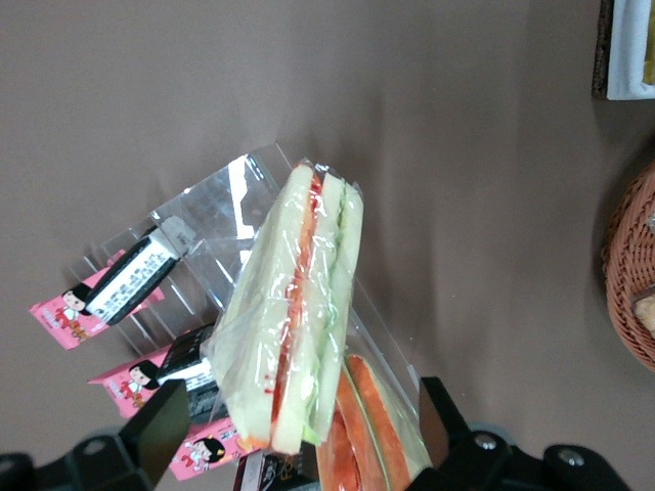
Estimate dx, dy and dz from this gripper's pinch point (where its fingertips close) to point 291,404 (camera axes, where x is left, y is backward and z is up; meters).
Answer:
(0.008, -0.016, -0.016)

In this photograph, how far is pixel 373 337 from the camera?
448 mm

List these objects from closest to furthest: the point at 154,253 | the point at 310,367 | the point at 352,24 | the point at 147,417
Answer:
1. the point at 147,417
2. the point at 310,367
3. the point at 154,253
4. the point at 352,24

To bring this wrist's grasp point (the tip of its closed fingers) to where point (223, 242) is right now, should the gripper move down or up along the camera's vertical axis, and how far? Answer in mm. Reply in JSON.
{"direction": "up", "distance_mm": 55}

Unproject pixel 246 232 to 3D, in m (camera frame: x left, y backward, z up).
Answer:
(0.055, -0.253, 0.009)

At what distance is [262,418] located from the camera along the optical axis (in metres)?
0.162

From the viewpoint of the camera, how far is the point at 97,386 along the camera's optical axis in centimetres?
46.0

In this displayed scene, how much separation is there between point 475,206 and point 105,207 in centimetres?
37.6

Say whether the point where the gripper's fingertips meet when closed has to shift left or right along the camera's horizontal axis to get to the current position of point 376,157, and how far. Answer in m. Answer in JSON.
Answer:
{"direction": "right", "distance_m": 0.053}

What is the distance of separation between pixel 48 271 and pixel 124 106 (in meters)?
0.197

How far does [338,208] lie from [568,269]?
12.77 inches

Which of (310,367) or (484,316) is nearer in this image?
(310,367)

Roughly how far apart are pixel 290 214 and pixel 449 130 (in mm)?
235

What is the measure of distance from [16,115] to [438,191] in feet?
1.354

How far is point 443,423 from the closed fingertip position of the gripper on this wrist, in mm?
62

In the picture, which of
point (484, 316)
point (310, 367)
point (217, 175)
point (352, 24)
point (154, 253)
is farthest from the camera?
point (484, 316)

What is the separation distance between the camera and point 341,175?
1.287ft

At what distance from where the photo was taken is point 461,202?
0.402 m

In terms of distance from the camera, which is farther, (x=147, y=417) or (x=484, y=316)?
(x=484, y=316)

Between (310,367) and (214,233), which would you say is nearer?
(310,367)

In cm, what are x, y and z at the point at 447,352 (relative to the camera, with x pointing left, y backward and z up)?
(-13.4, -45.5, -12.3)

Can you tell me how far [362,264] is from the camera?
42.1cm

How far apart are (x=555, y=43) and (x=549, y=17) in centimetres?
2.3

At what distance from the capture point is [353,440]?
8.85 inches

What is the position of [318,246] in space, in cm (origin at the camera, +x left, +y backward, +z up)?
(0.7, -21.0, 0.0)

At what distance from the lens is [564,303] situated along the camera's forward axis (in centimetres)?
43.8

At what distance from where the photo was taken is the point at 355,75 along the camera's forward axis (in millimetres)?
364
